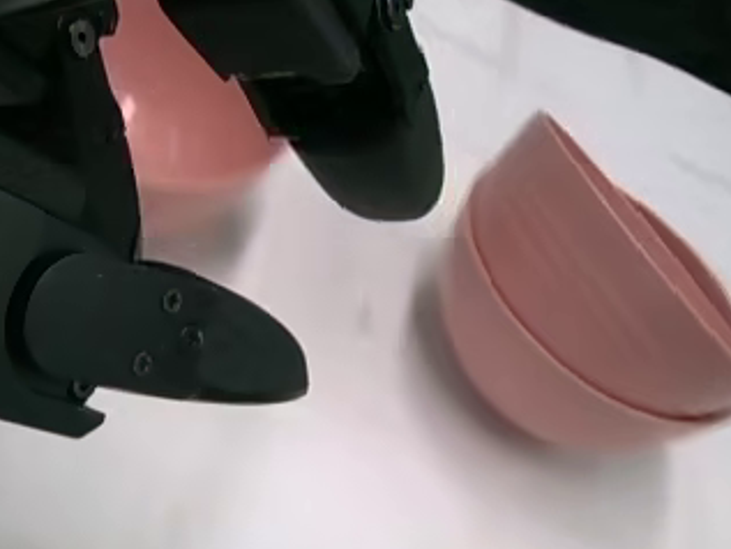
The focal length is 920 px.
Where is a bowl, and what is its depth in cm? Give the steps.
Position in the image: (508, 365)
Edges: (438, 274), (658, 446)
Apparent span = sqrt((658 - 438)^2 + (446 - 274)^2) = 279 px
True span: about 8.8 cm
Distance from the camera = focal length * true span / apparent span = 920 * 8.8 / 279 = 29.0 cm
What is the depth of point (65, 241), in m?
0.106
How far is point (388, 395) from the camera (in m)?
0.321
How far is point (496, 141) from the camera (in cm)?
46.9
